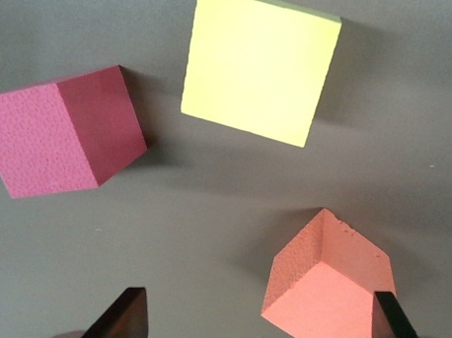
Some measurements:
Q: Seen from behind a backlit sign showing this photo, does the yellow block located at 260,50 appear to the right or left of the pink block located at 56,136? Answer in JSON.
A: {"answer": "left"}
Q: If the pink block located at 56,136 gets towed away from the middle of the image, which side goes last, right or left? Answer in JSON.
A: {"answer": "right"}
